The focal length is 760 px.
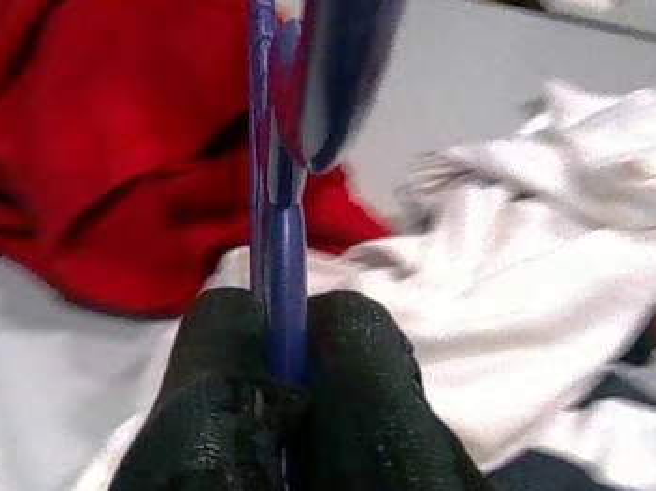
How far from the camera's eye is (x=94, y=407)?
0.778 feet

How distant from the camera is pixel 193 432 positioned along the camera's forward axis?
0.063 meters

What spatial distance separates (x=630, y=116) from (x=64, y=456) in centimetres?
29.4

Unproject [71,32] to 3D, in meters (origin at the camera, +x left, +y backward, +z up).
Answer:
(0.094, -0.272, 0.078)

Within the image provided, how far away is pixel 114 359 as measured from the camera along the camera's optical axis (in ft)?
0.840

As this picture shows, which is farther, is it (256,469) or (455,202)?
(455,202)

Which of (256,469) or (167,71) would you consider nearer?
(256,469)

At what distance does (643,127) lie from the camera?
0.362m

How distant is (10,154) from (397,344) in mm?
218

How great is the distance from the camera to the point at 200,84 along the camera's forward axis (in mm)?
282

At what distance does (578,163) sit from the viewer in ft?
1.027

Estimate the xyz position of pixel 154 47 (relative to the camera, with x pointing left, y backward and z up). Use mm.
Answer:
(66, -284, 75)

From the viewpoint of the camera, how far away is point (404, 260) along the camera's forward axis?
10.79 inches

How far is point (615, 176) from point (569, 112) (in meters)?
0.233

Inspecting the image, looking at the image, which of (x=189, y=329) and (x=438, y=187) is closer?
(x=189, y=329)

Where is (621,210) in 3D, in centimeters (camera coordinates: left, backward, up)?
(-10.6, -29.5, 1.2)

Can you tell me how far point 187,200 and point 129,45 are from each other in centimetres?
6.3

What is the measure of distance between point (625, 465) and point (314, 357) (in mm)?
179

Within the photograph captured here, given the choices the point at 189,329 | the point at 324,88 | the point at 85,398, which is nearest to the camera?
the point at 324,88

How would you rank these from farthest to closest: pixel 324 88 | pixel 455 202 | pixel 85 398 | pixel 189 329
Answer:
pixel 455 202
pixel 85 398
pixel 189 329
pixel 324 88

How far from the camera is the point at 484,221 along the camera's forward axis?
29.6 cm

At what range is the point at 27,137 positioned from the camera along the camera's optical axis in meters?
0.259

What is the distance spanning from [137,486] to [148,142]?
9.01 inches
